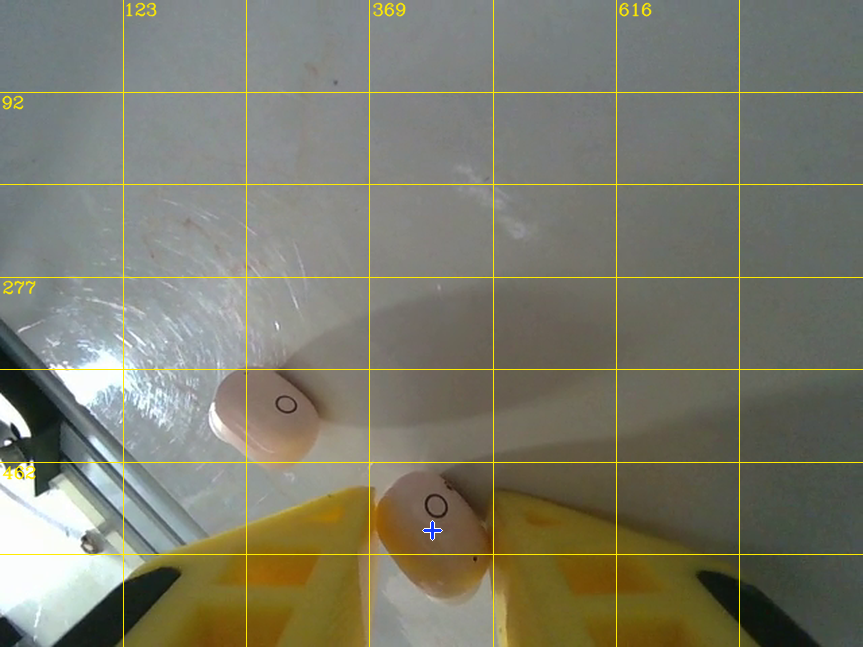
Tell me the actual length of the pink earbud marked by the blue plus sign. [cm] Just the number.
2.2
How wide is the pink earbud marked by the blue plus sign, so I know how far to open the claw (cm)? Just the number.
1.5
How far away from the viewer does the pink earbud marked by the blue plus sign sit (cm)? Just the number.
8.4
